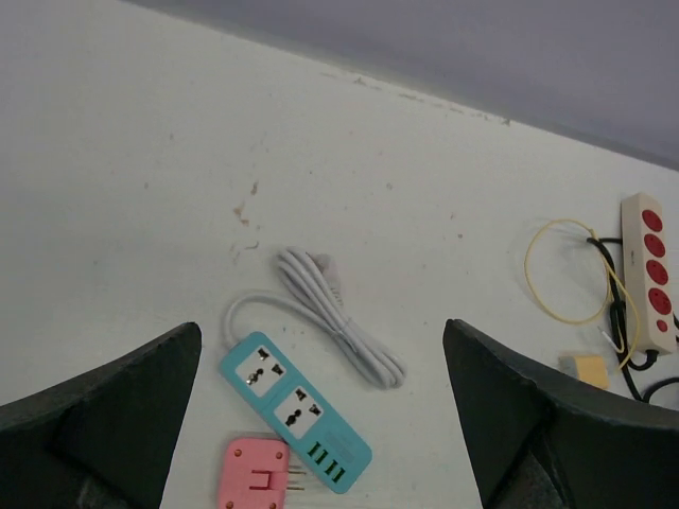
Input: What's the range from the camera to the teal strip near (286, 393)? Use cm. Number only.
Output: 36.4
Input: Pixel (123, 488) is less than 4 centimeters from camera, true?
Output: No
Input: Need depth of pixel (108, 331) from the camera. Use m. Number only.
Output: 0.360
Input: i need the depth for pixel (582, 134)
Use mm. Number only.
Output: 669
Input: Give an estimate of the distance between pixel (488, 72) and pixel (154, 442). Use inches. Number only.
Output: 24.2
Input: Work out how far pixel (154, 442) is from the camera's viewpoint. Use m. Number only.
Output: 0.108
